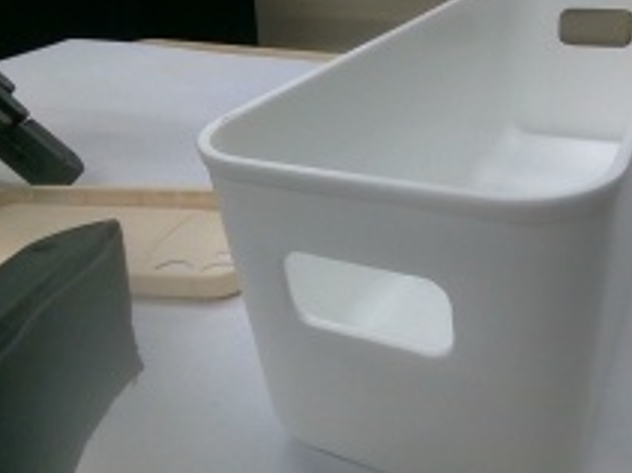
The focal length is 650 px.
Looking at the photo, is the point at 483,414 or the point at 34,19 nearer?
the point at 483,414

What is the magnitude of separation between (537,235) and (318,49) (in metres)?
1.81

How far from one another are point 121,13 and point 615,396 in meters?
1.69

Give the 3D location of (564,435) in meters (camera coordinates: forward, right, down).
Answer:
(0.148, 0.058, 0.046)

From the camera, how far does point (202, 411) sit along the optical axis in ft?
0.71

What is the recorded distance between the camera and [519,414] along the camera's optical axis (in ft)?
0.47

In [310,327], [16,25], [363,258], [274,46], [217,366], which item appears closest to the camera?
[363,258]

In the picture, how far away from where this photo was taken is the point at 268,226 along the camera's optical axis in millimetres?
146

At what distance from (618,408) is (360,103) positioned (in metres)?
0.13

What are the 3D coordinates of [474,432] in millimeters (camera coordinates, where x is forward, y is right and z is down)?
(152, 37, 46)

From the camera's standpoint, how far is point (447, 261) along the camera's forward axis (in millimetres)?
125

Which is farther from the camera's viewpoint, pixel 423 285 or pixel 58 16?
pixel 58 16

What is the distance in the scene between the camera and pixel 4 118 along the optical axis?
0.35 metres

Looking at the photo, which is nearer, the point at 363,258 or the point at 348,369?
the point at 363,258

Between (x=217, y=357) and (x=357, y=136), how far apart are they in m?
0.09

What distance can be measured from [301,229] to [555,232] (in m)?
0.05

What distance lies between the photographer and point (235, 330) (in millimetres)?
252

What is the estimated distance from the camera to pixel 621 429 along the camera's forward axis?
19.2 centimetres

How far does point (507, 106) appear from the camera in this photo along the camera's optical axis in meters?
0.36

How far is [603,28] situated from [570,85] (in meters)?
1.20

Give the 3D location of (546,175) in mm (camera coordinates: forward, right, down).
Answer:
(331, 122, -32)

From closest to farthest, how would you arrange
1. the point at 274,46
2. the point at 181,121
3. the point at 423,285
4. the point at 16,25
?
the point at 423,285 < the point at 181,121 < the point at 16,25 < the point at 274,46

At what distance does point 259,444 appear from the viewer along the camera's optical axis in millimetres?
201
